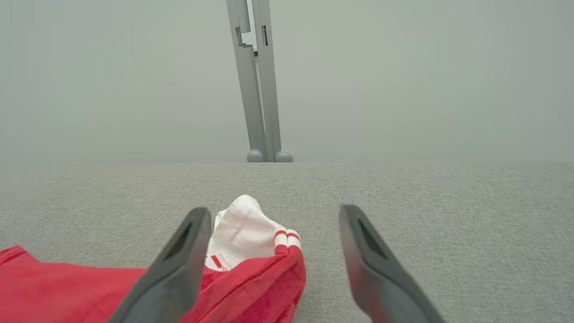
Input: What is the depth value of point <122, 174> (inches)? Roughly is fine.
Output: around 18in
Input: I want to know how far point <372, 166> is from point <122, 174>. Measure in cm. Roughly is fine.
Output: around 34cm
